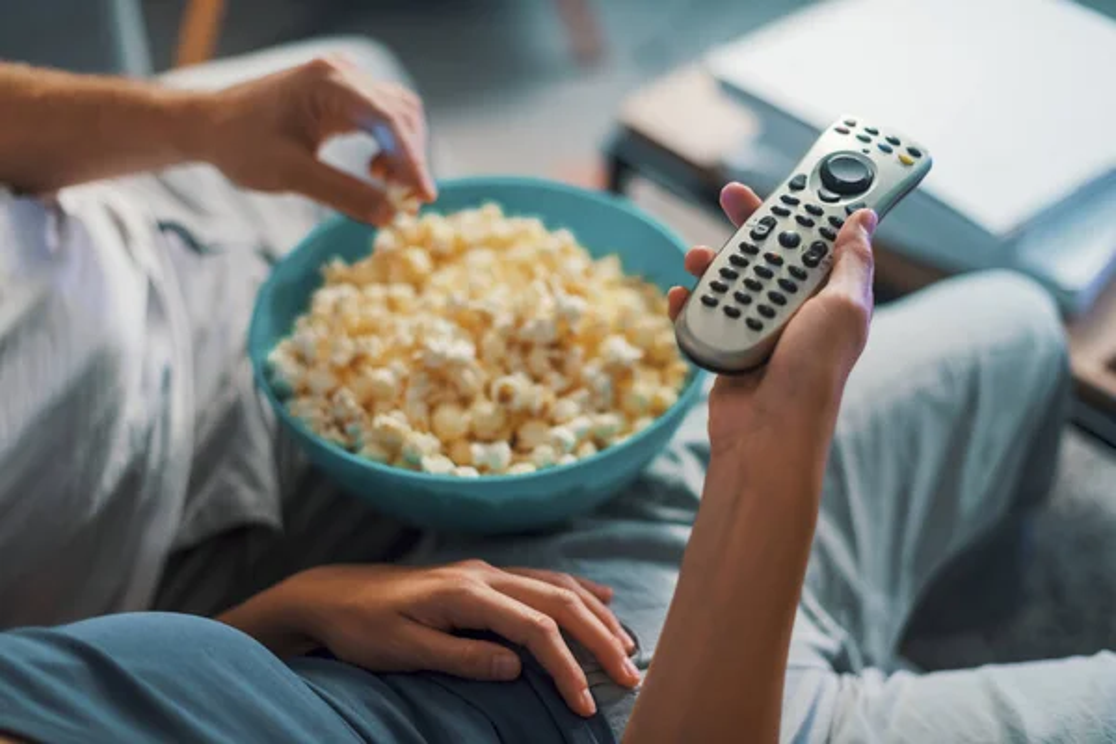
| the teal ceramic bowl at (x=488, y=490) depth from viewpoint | 95.1 centimeters |
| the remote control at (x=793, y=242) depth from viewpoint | 86.8 centimeters |
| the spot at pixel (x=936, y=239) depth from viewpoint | 119.0 centimeters |
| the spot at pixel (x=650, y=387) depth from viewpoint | 101.4 centimeters |
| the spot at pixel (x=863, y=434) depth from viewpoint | 107.1 centimeters |
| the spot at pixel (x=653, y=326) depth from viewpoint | 104.9 centimeters |
